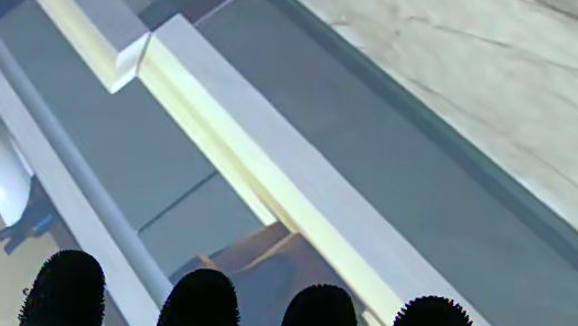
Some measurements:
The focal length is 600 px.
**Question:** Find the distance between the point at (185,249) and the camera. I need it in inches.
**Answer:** 18.6 inches.

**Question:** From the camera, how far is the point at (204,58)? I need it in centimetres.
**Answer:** 55.4 centimetres.

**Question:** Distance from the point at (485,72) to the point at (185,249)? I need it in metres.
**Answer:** 0.241 metres.

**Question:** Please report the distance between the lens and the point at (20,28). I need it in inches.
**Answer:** 23.7 inches.

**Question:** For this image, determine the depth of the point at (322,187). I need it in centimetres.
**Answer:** 48.5 centimetres.

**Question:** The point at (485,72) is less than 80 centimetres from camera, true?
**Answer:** Yes.

